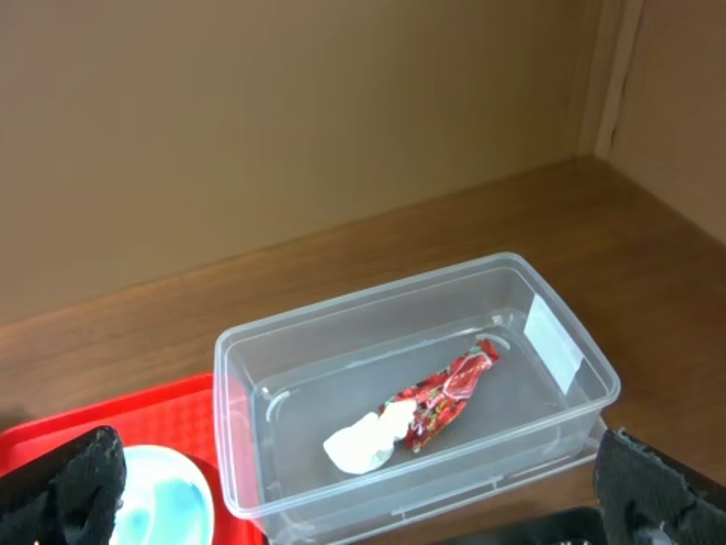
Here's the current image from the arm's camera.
[INFO] farther-by the spot at (511, 117) vs the spot at (537, 324) (centimeters): 23.0
[INFO] the spot at (147, 332) or the spot at (300, 447) in front: spot at (300, 447)
[INFO] the spot at (719, 470)/the spot at (610, 289) closer to camera: spot at (719, 470)
[INFO] depth reading for the spot at (640, 52) (centimeters): 66.1
